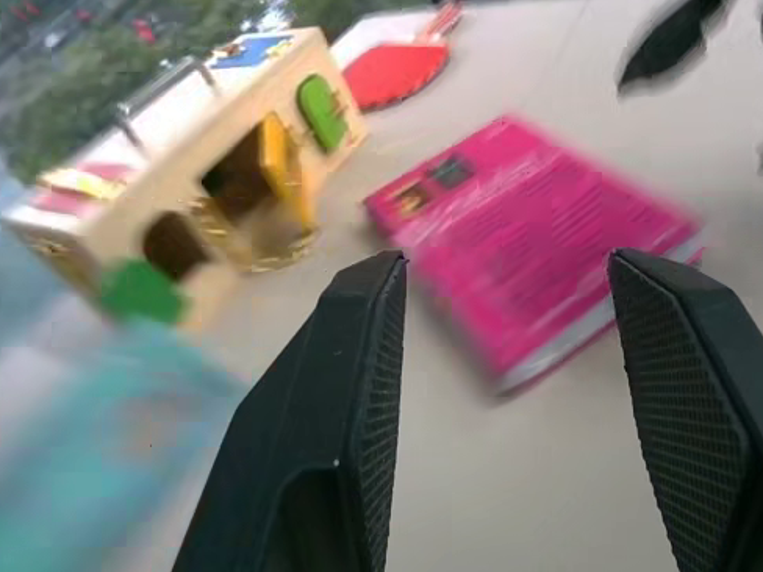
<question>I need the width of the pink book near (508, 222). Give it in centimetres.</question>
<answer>around 15.2 centimetres</answer>
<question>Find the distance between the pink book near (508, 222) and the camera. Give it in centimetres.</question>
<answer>around 43.1 centimetres</answer>
